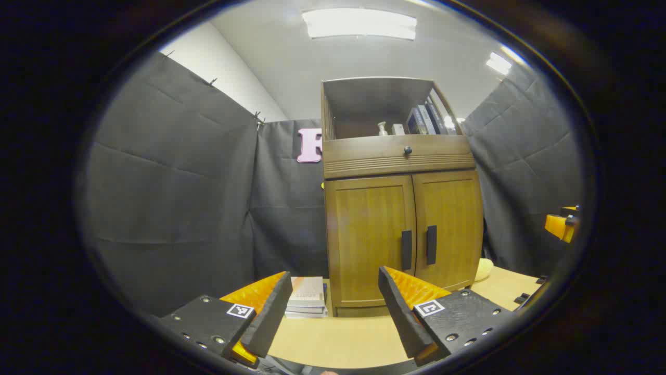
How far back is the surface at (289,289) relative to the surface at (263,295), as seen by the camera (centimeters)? Approx. 3.1 centimetres.
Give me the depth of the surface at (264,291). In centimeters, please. Approx. 8.7 centimetres.
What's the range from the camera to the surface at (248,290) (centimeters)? Approx. 8.4 centimetres.
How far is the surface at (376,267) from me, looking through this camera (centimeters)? Approx. 38.7 centimetres.
